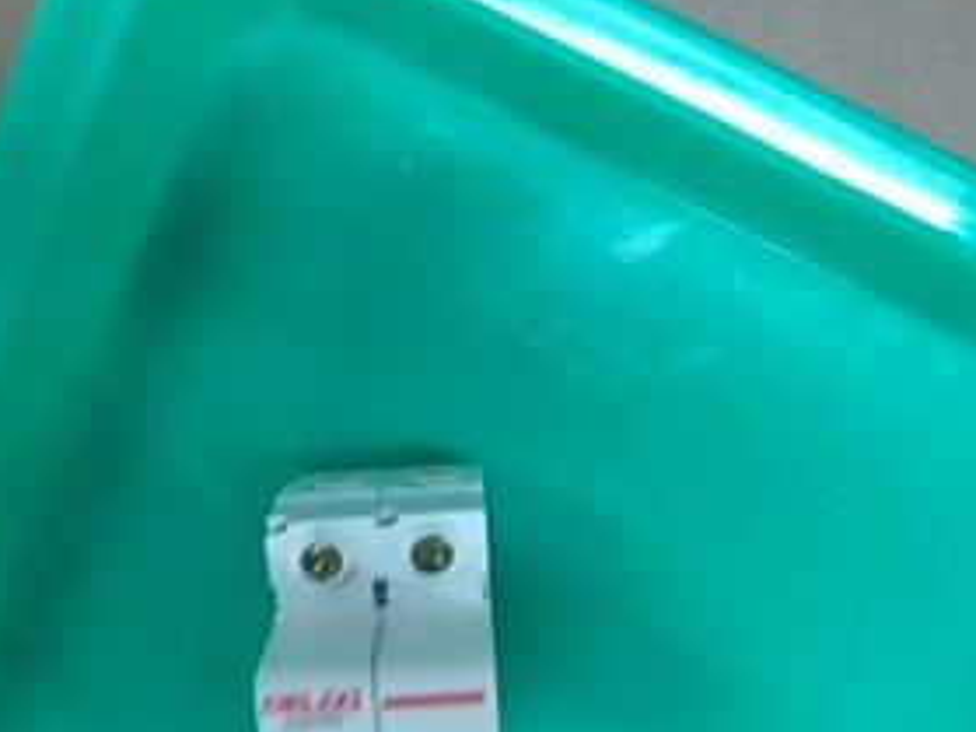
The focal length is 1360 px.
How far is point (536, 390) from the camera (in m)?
0.248
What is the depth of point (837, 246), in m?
0.236
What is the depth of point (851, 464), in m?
0.249
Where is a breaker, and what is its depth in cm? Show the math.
Position in the image: (383, 716)
Edges: (256, 722), (497, 706)
Apparent size = √((497 − 256)² + (722 − 706)²) = 242 px
Physical size ≈ 3.5 cm
Distance = focal length × physical size / apparent size = 1360 × 3.5 / 242 = 19.7 cm
